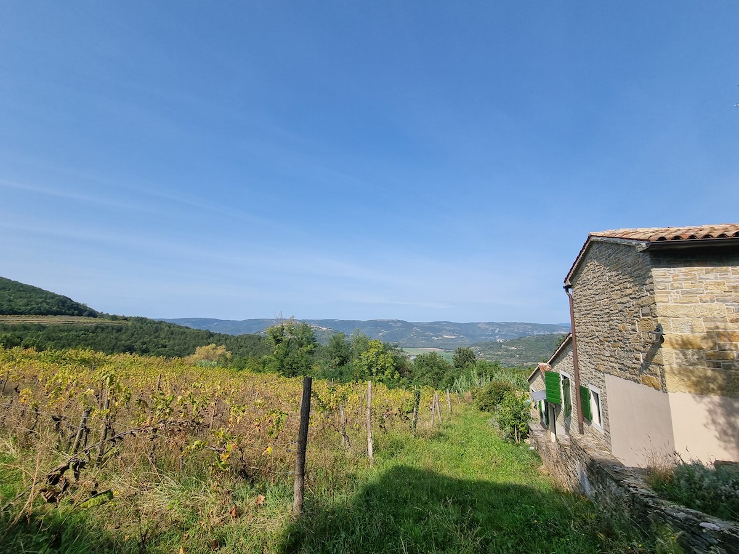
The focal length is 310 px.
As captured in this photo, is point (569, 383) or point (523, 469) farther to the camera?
point (569, 383)

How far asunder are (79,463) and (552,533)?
6.48m

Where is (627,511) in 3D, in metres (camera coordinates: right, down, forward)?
(3.78, 3.44, 4.54)

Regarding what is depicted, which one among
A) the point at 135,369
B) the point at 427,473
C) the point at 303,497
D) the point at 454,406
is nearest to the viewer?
the point at 303,497

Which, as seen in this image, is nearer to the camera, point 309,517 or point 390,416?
point 309,517

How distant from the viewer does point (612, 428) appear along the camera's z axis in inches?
290

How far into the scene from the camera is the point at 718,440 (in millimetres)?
5172

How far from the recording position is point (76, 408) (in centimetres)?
660

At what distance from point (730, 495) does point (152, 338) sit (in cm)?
5396

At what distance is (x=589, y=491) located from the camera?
6.37 metres

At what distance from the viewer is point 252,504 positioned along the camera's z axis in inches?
171

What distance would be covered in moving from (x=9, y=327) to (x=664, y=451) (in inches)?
1919

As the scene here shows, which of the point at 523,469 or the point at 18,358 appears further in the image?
the point at 18,358

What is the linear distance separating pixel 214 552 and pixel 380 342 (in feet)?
94.5

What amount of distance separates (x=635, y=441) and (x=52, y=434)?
11.0m

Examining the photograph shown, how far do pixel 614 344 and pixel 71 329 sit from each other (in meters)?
47.8

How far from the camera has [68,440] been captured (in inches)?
204

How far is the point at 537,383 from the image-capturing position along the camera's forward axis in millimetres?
16859

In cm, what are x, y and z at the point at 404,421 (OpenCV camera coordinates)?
(148, 617, 1316)

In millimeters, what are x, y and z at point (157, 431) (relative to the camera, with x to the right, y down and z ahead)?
(-3373, 2462, 4918)

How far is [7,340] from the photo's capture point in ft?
67.4

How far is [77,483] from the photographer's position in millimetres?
3445

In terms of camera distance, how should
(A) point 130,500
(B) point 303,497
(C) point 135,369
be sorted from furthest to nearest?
(C) point 135,369 > (B) point 303,497 > (A) point 130,500
